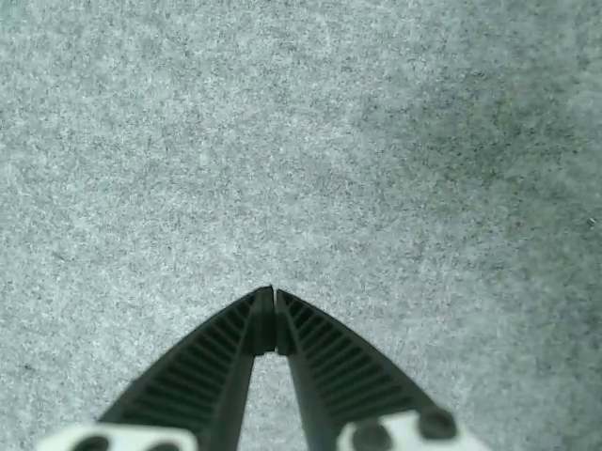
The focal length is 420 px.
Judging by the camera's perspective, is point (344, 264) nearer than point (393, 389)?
No

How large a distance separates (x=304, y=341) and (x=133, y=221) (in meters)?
0.195

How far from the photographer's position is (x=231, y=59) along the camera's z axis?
247 mm

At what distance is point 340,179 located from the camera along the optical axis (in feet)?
0.813

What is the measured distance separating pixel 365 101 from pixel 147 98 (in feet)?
0.426

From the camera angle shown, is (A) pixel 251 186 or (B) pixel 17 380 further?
(B) pixel 17 380

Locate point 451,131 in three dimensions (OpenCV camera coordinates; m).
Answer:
(0.085, -0.053, 0.236)

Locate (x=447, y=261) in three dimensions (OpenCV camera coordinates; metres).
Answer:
(0.086, 0.020, 0.247)

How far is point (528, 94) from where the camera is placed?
0.757 feet

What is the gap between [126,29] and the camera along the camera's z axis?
9.93 inches

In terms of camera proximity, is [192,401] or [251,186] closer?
[192,401]

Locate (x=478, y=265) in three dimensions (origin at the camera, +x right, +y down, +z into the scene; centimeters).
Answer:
(10.3, 2.2, 24.5)

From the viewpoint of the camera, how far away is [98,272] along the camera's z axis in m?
0.274

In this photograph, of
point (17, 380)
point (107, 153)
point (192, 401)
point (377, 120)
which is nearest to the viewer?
point (192, 401)

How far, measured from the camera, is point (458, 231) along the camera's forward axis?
0.244 m

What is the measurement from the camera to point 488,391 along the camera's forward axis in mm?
252

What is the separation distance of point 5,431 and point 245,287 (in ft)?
0.673

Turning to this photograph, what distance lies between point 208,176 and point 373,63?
0.380 feet

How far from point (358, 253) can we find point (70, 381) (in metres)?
0.210

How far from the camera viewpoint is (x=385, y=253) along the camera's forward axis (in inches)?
9.83

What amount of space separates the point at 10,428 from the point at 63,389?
0.178ft

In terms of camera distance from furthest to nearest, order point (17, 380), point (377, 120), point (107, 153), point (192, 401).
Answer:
point (17, 380) → point (107, 153) → point (377, 120) → point (192, 401)

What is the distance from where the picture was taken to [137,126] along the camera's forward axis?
259 mm
